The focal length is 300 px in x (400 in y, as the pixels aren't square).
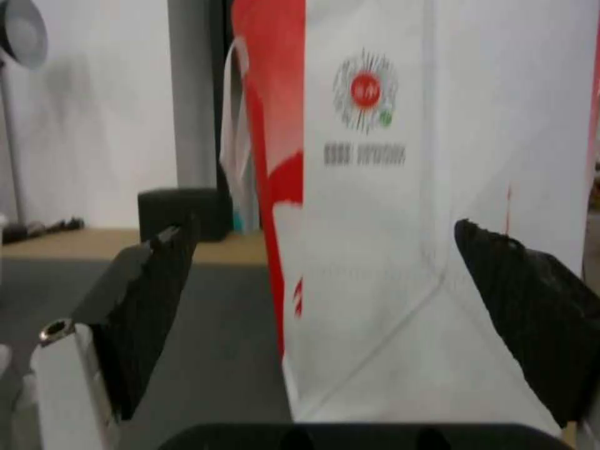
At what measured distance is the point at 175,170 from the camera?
2.896 feet

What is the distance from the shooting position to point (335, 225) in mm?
222

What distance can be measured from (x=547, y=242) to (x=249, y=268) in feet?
1.507

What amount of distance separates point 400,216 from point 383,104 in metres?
0.060

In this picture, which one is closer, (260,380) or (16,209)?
(260,380)

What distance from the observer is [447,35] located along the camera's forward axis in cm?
20.6

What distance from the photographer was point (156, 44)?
0.840 meters

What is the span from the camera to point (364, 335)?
8.88 inches

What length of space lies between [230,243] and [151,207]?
19.9cm

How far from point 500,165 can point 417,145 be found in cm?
5.5

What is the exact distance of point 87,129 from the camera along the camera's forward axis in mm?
915

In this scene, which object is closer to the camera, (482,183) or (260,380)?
(482,183)

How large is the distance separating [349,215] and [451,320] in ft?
0.301

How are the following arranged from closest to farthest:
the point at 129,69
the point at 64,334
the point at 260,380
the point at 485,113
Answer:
the point at 64,334 → the point at 485,113 → the point at 260,380 → the point at 129,69

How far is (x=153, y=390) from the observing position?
28.2 centimetres

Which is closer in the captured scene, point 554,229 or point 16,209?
point 554,229

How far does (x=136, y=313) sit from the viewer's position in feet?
0.260

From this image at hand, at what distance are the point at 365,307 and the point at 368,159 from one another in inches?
3.13

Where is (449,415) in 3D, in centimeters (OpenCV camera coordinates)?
(11.0, 10.5, 22.7)

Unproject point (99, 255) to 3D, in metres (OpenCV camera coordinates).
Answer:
(-0.437, 0.046, 0.662)

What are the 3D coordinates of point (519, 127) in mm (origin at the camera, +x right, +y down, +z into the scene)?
(146, -50, 203)

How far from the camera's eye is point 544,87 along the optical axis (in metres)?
0.201

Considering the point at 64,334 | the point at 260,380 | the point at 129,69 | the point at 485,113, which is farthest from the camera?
the point at 129,69
